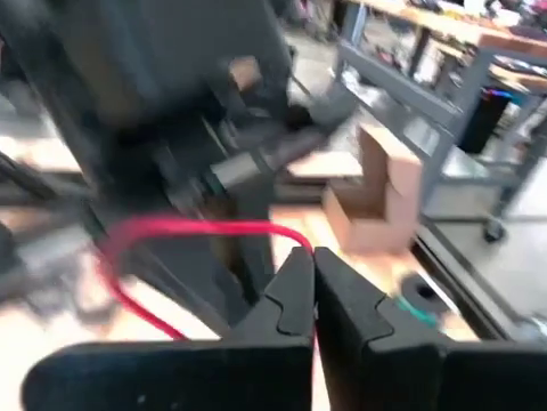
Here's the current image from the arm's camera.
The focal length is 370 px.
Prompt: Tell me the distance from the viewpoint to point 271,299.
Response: 72 millimetres, roughly.

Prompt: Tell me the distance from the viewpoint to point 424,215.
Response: 2056 millimetres, roughly.

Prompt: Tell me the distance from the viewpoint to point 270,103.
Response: 164 millimetres, roughly.

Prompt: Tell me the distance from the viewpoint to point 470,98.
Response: 1424 millimetres, roughly.

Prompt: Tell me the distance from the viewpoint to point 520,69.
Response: 2568 millimetres, roughly.

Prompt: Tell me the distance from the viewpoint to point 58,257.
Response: 124 millimetres, roughly.

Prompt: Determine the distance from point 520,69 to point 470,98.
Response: 1611 millimetres

